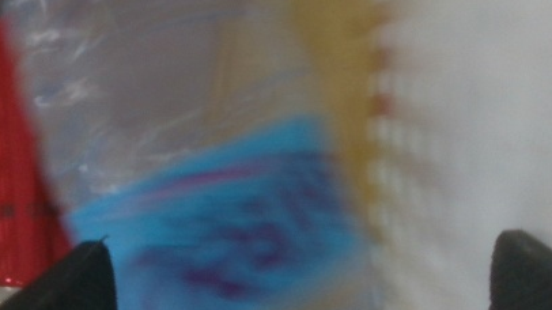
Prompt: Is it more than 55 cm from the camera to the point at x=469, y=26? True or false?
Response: False.

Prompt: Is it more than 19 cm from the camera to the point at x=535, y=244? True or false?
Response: False.

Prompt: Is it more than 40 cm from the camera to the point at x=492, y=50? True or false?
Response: False.

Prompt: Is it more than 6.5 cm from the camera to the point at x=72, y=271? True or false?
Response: True.

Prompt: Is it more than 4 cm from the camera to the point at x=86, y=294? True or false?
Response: True.

